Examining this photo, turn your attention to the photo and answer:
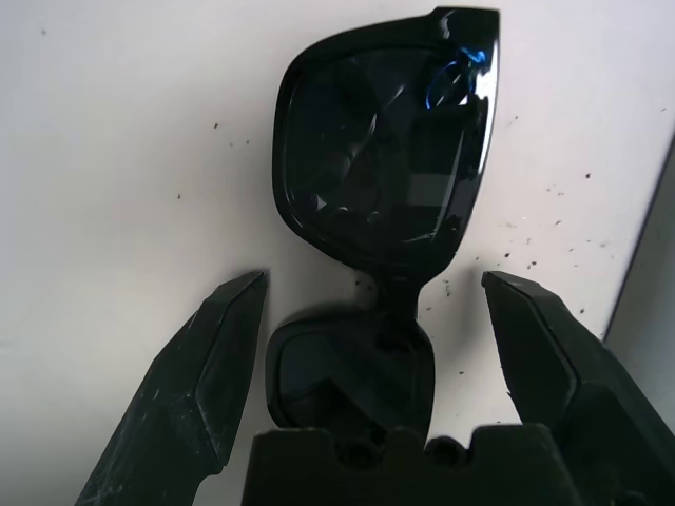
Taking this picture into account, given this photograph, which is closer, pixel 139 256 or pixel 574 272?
pixel 139 256

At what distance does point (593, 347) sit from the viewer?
0.275ft

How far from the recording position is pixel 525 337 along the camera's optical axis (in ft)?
0.323

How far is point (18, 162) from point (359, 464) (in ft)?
0.337

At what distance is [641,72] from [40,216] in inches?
6.58

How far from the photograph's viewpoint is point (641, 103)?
121mm

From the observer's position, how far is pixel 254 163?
10.9 centimetres

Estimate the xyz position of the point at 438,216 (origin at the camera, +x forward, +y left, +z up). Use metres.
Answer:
(0.103, -0.026, 0.009)

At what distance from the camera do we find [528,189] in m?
0.125

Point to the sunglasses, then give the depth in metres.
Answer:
(368, 158), 0.104 metres

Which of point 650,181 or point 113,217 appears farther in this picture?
point 650,181

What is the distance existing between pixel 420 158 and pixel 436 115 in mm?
11

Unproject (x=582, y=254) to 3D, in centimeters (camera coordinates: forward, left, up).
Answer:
(13.8, -8.3, -0.1)

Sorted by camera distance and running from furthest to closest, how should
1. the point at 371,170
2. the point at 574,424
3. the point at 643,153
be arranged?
the point at 643,153
the point at 371,170
the point at 574,424

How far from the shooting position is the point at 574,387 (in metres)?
0.077

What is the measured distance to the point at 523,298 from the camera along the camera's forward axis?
101 mm

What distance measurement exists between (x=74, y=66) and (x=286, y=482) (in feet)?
0.319

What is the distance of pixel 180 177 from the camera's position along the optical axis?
0.351ft
